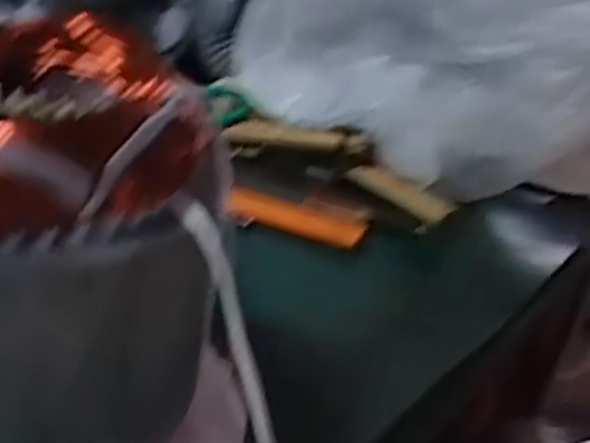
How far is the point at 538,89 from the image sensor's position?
0.614 metres

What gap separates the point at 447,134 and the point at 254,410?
33.7 cm

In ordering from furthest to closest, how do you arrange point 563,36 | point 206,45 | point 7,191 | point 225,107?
1. point 206,45
2. point 225,107
3. point 563,36
4. point 7,191

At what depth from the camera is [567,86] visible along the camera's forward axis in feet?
1.984

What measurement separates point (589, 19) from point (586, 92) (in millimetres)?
50

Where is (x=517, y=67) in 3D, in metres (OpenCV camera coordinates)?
(0.168, -0.117, 0.632)

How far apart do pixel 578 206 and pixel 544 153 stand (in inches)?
3.17

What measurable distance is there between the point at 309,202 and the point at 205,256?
1.097ft

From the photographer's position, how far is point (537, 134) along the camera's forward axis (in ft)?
1.989

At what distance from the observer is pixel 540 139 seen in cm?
61.2

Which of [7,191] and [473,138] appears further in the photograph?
[473,138]

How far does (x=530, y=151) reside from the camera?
622 millimetres

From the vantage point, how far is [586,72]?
595 millimetres

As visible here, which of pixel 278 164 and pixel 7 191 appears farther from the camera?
pixel 278 164

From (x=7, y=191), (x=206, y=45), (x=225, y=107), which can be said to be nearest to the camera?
(x=7, y=191)

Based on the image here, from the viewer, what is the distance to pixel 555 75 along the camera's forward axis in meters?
0.611

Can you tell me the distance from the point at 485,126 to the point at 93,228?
0.392m

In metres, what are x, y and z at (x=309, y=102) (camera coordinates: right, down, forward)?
(0.013, -0.111, 0.749)

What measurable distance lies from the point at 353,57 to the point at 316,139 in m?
0.162

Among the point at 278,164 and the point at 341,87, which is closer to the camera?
the point at 278,164

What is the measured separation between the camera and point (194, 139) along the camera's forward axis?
0.305m

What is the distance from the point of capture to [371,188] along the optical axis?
2.041ft

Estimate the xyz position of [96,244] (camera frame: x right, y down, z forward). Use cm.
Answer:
(-6.6, 0.8, 25.5)
